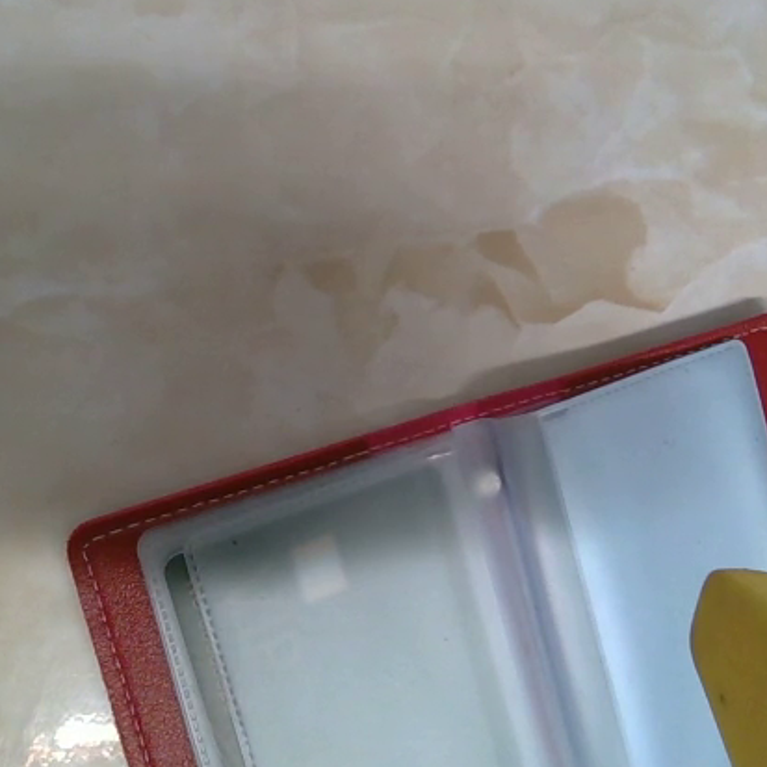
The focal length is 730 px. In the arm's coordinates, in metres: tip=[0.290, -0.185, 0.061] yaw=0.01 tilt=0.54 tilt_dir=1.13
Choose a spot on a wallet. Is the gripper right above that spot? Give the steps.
Wallet: pixel (338, 654)
Where the gripper would land: (268, 520)
Gap right in the image ≈ 0.014 m
Gap up in the image ≈ -0.027 m
Image right, in the arm's axes = (cos(yaw), sin(yaw)) = (cos(0.01), sin(0.01)) = (1.000, 0.010)
Image up, in the arm's axes = (-sin(yaw), cos(yaw)) = (-0.010, 1.000)
Move = gap right × image right + gap up × image up = 0.014 × (1.000, 0.010) + (-0.027) × (-0.010, 1.000) = (0.014, -0.027) m
New position = tip + move = (0.290, -0.185) + (0.014, -0.027) = (0.304, -0.212) m
Length of the move = √(0.014² + (-0.027)²) = 0.030 m
Lined up (within 0.02 m)? 0.030 ≥ 0.02, so no
